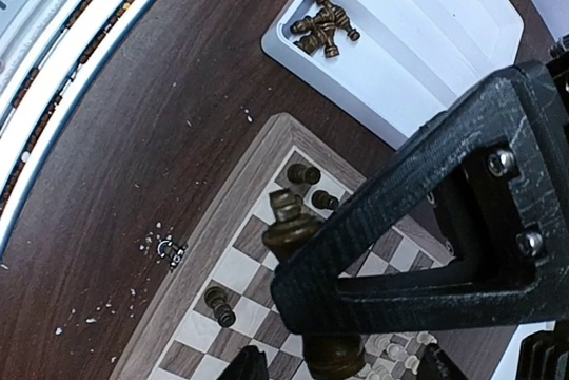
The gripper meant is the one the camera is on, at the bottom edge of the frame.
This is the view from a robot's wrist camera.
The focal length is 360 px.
Q1. How far should I advance the hand so its fingertips are level with the board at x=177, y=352?
A1. 10.2 cm

Q2. What move in the plane perpendicular to the gripper's axis makes the tool tip face the board head-on?
A2. 13.0 cm to the left; 14.4 cm down

Q3. How much reach is still needed along the approach axis to get level with the white tray at x=437, y=24?
A3. 36.6 cm

Q4. Horizontal alignment with the white tray at x=437, y=24 requires moving which way, left or right?
A4. right

